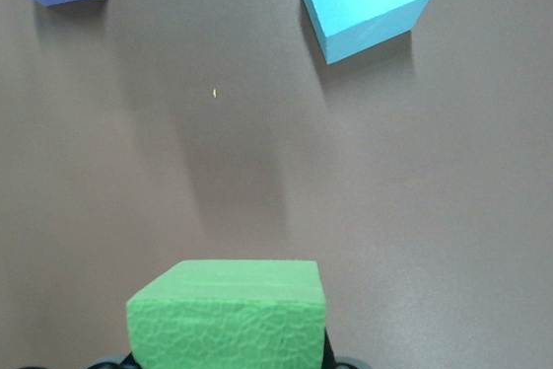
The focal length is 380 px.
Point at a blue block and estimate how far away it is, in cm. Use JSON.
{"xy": [362, 5], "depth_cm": 20.9}
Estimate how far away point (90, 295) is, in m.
0.323
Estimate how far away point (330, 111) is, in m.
0.275
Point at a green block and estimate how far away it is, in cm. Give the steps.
Position in the image: (226, 332)
Edges: (131, 348), (322, 348)
Size in the image = 322 − 131 = 191 px
Actual size ≈ 6.1 cm
Depth = focal length × actual size ÷ size in the image = 380 × 6.1 ÷ 191 = 12.1 cm
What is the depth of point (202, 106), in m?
0.291
